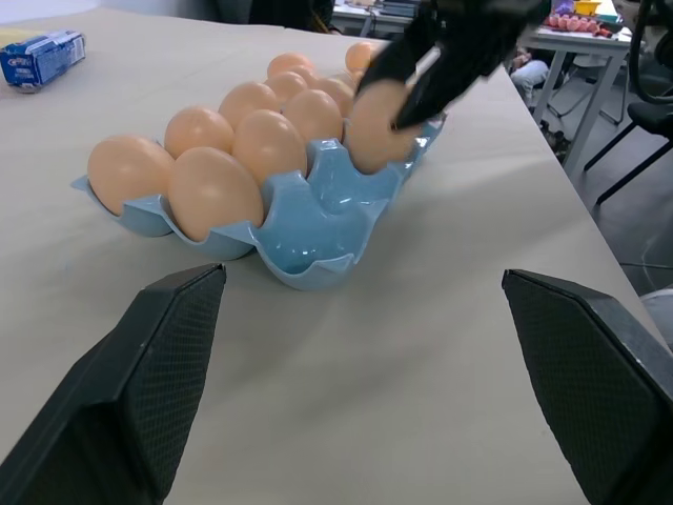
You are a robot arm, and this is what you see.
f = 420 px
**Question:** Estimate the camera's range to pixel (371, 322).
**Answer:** about 17.1 centimeters

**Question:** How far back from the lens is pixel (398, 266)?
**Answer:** about 20.5 centimeters

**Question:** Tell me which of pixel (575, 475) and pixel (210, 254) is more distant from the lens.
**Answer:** pixel (210, 254)

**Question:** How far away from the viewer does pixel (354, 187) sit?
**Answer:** about 21.2 centimeters

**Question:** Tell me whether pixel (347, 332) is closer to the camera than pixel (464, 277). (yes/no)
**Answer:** yes

